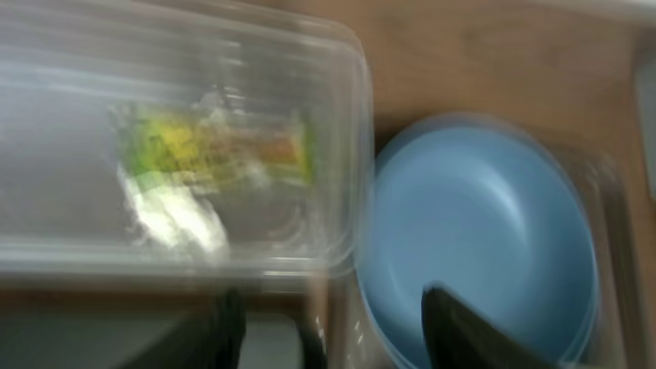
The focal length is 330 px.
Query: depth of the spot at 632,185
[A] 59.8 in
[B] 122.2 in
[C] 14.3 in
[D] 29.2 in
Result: [C] 14.3 in
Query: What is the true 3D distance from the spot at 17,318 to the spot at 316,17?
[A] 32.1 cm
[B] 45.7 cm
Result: [A] 32.1 cm
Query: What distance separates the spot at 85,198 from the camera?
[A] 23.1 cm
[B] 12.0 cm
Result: [A] 23.1 cm
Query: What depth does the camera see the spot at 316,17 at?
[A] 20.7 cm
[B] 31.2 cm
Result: [B] 31.2 cm
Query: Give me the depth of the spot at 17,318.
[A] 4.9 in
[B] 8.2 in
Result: [B] 8.2 in
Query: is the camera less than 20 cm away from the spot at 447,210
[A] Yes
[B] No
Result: [B] No
